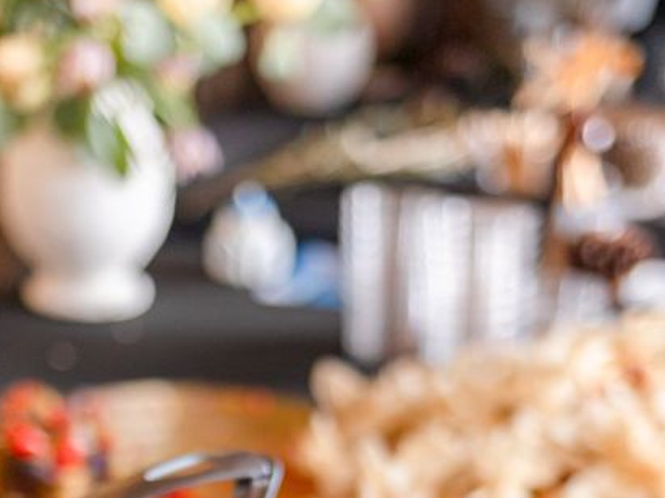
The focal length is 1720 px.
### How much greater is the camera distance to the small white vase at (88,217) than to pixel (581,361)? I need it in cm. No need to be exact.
20 centimeters.

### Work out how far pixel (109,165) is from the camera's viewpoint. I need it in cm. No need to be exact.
135 centimeters.

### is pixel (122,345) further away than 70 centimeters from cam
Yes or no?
Yes.

